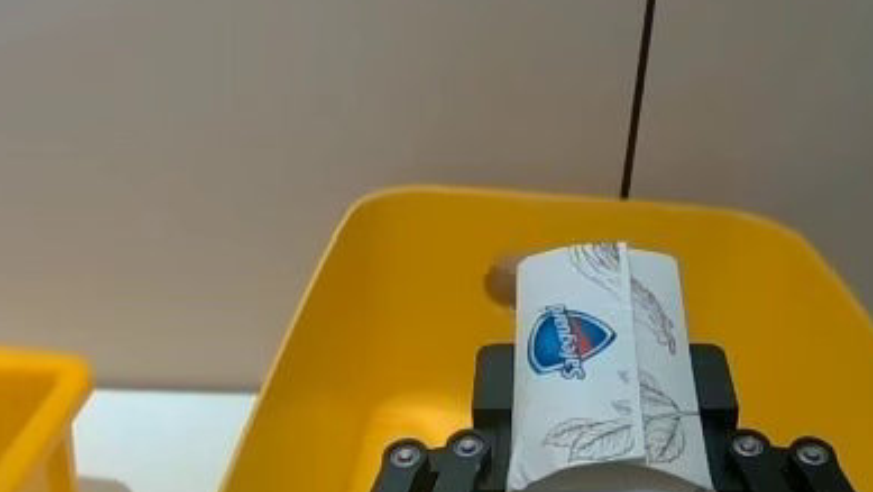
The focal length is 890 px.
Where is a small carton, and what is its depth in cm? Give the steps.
Position in the image: (600, 396)
Edge pixels: (512, 403), (699, 403)
Size in pixels = 699 - 512 = 187 px
Actual size ≈ 3.2 cm
Distance from the camera = focal length · actual size / size in pixels = 890 · 3.2 / 187 = 15.2 cm
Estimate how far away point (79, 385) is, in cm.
31.9
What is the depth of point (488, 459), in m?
0.15
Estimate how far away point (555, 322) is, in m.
0.16
